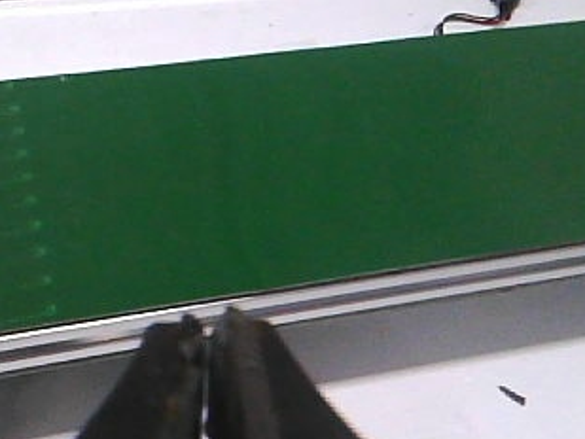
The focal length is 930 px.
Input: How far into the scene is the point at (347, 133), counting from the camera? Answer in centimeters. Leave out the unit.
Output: 43.5
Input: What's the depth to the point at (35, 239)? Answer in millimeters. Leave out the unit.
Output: 365
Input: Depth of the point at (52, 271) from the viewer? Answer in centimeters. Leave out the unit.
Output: 35.5
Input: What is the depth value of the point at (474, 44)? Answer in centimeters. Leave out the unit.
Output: 49.6
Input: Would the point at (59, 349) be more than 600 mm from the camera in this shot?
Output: No.
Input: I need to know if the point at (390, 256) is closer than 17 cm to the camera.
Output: No.
